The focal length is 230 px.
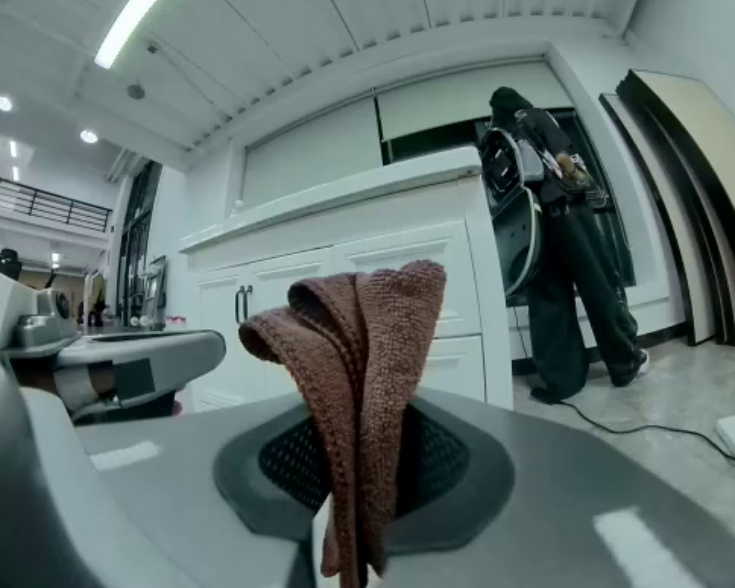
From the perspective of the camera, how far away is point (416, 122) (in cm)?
166.0

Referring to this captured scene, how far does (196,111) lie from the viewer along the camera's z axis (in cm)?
197.9

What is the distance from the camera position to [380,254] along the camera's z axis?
0.472 meters

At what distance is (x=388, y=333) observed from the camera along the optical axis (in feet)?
0.270

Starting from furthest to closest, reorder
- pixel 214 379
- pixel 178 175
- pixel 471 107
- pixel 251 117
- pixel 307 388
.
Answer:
pixel 178 175 > pixel 251 117 > pixel 471 107 > pixel 214 379 > pixel 307 388

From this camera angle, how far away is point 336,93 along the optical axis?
185.2 cm

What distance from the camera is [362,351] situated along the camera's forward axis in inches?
3.44

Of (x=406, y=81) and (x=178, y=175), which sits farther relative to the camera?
(x=178, y=175)

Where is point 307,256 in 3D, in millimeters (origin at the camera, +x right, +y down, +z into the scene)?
(-147, -92, 545)

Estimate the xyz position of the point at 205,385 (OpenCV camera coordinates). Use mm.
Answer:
(-559, 326, 690)

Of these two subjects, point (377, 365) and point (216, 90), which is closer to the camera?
point (377, 365)

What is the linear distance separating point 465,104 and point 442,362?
2.167 m

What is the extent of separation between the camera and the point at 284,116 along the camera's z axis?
2108 mm

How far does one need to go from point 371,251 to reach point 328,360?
0.415 m

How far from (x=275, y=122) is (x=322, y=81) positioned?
2.555 ft

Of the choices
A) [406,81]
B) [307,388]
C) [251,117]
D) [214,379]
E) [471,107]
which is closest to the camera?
[307,388]

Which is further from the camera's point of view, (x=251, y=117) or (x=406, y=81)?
(x=251, y=117)

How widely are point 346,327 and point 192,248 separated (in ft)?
2.925

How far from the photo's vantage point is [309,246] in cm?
54.6

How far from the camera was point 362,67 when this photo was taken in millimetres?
1586

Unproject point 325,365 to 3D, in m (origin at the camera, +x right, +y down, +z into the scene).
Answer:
(-0.015, 0.026, 0.080)

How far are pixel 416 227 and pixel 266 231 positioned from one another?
16.33 inches

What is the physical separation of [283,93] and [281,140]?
54.5 centimetres
